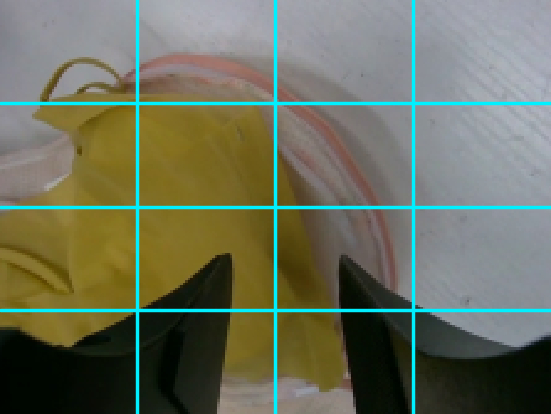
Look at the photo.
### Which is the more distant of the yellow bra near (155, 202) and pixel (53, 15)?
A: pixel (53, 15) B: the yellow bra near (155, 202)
A

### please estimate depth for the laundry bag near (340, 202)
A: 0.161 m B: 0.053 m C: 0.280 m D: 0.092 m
A

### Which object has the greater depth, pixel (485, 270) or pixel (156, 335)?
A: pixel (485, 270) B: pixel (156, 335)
A

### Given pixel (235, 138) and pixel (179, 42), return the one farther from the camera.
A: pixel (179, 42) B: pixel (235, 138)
A

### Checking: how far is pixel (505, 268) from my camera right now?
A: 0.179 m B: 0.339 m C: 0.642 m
A

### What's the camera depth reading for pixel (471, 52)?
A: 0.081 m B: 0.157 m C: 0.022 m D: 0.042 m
B

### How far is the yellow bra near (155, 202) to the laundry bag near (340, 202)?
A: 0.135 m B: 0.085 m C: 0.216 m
B

